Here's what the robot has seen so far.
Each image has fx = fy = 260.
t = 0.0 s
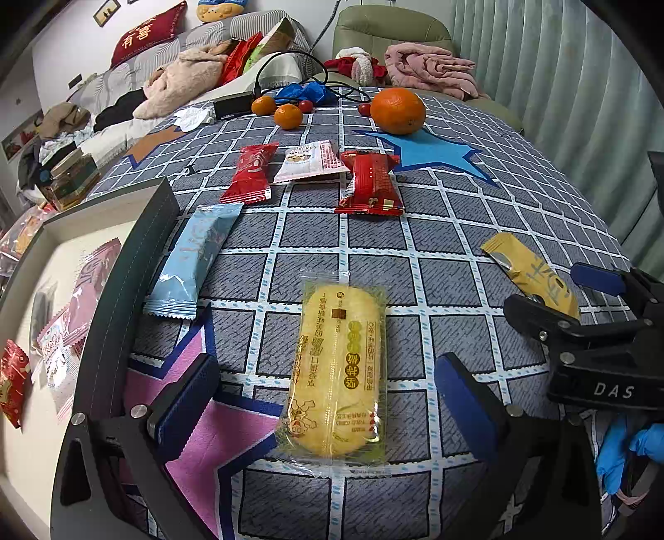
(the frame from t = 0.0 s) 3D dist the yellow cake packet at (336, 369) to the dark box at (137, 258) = 13.2 centimetres
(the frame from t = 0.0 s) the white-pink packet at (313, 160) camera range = 18.6 centimetres
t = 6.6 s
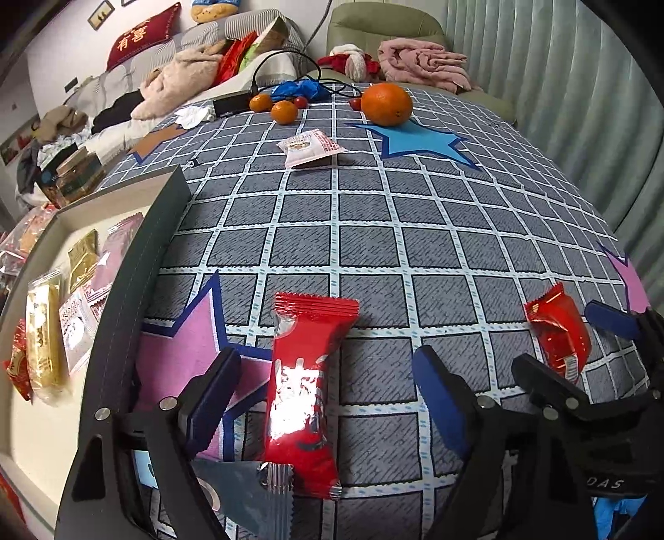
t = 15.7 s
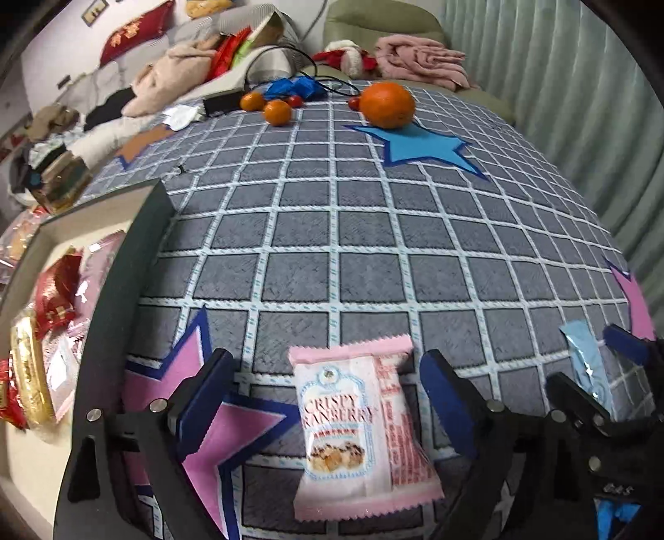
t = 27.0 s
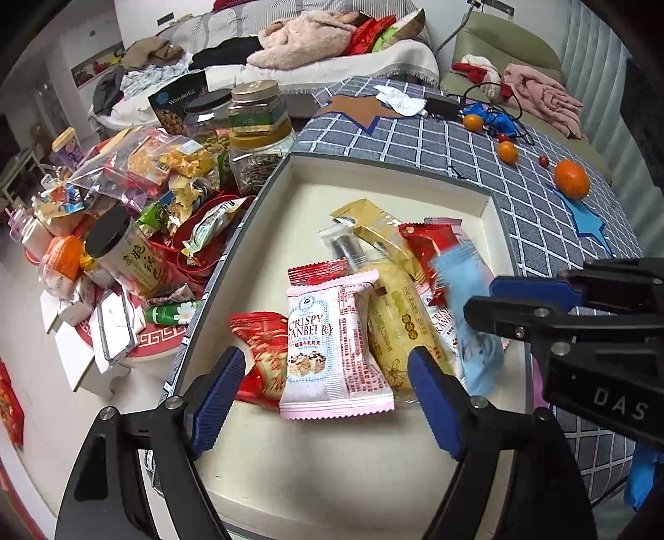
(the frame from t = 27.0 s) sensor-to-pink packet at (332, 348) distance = 11.7 centimetres
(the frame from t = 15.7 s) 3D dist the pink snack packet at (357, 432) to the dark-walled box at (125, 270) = 14.9 centimetres
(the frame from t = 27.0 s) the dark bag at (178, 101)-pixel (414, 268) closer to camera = Pixel (414, 268)
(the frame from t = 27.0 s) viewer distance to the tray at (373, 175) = 22.1 centimetres
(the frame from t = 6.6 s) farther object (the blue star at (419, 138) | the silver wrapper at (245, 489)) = The blue star
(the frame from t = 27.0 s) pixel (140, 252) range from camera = 32.1 centimetres
